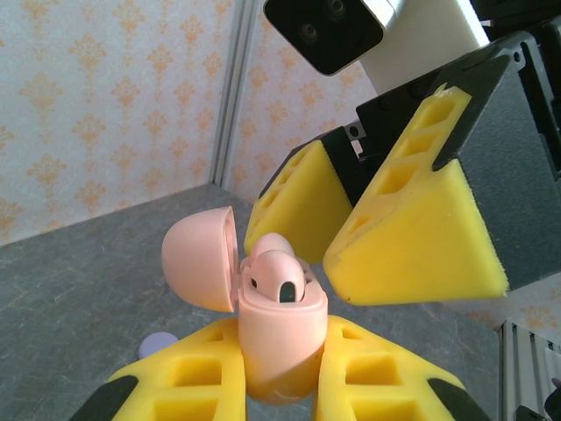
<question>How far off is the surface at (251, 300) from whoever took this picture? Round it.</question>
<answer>3 in</answer>
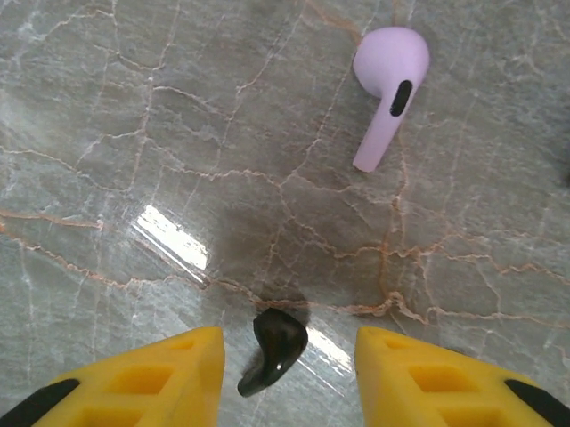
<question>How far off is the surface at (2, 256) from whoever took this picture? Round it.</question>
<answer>4 in</answer>
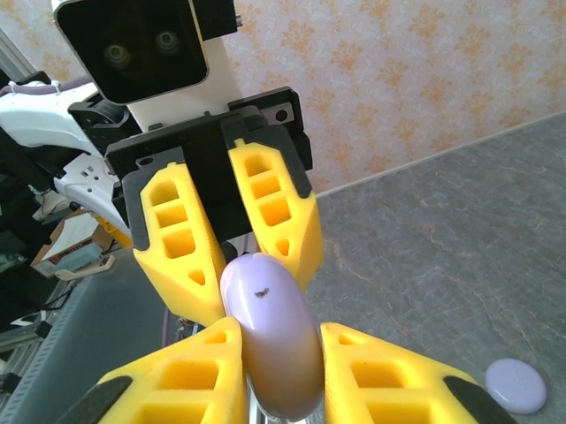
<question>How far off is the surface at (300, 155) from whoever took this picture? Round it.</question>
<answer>7 in</answer>
